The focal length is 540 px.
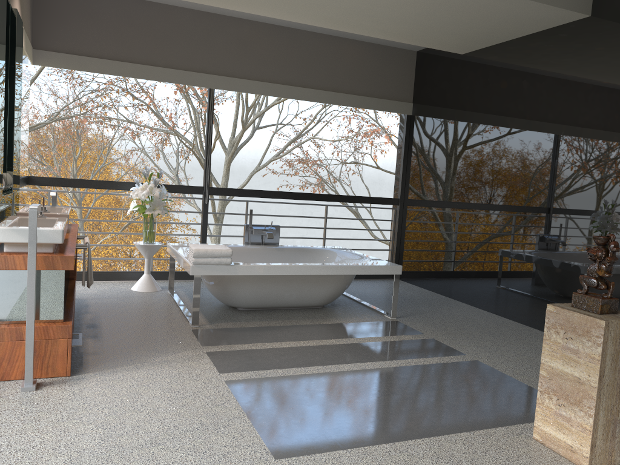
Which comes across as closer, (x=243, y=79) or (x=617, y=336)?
(x=617, y=336)

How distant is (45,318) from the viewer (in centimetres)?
309

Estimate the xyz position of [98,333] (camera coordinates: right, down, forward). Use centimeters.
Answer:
(-155, 78, 395)

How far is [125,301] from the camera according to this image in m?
4.98

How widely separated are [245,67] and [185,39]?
0.71 metres

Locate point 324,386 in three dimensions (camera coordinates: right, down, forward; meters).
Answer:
(0.09, 0.96, 3.23)

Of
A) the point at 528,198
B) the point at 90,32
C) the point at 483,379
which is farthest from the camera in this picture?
the point at 90,32

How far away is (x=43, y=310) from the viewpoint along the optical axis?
308 cm

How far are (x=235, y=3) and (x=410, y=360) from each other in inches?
136

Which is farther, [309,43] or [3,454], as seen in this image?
[309,43]

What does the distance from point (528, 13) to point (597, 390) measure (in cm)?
342

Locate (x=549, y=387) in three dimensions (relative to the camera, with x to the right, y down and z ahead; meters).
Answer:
(1.18, 0.79, 2.64)

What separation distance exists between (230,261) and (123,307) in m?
1.18

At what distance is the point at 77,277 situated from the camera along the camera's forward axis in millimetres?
5704

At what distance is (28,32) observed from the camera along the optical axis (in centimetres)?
494

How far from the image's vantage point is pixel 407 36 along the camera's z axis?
5535mm

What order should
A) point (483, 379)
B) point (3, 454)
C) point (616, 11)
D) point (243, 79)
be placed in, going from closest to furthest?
1. point (3, 454)
2. point (483, 379)
3. point (616, 11)
4. point (243, 79)

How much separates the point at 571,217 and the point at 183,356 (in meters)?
3.44

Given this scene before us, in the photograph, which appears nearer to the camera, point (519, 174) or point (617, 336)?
point (617, 336)

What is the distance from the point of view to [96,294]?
5163 mm

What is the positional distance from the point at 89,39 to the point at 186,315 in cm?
307

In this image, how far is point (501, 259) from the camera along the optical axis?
545 cm

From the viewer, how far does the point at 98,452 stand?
7.56 ft
